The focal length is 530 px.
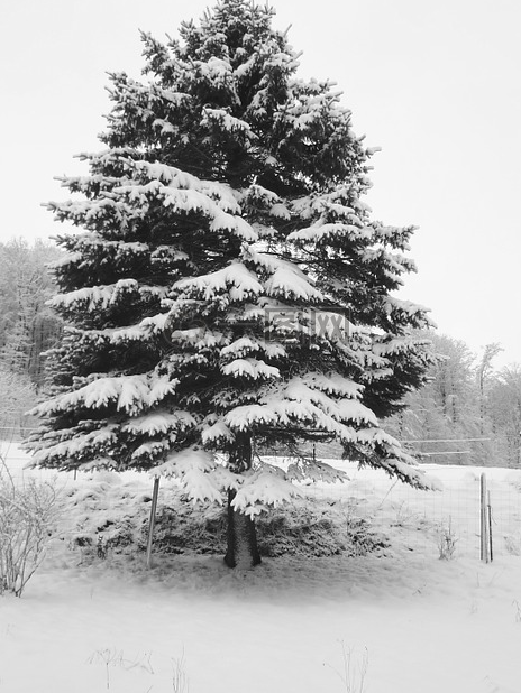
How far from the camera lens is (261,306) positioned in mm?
7562

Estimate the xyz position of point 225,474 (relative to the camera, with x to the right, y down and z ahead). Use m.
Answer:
(-0.46, 1.65, 6.85)

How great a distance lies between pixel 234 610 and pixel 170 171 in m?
6.02

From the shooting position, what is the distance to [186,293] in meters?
6.97

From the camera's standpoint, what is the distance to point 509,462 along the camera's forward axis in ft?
127

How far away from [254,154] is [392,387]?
15.3 feet

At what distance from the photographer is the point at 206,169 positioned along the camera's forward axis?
9193mm

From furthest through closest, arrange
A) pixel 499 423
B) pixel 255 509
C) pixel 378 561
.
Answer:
1. pixel 499 423
2. pixel 378 561
3. pixel 255 509

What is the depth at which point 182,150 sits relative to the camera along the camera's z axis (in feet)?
29.1

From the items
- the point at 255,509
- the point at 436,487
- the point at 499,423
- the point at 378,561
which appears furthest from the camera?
the point at 499,423

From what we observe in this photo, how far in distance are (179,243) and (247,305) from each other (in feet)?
5.65

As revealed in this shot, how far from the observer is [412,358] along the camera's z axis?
805 centimetres

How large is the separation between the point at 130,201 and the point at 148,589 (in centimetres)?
549

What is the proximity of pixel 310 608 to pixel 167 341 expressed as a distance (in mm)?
4076

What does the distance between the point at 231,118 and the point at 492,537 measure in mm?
8981

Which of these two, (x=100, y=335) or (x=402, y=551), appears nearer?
(x=100, y=335)

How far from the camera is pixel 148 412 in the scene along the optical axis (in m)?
7.37

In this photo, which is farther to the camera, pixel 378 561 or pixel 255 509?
pixel 378 561

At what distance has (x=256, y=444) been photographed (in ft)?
29.1

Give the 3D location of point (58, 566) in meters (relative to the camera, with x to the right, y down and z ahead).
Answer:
(-3.08, 3.36, 8.15)

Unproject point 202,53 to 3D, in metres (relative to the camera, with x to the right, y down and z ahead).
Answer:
(-1.02, -5.19, 9.10)

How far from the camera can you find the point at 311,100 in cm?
810

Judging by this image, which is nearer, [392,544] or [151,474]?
[151,474]
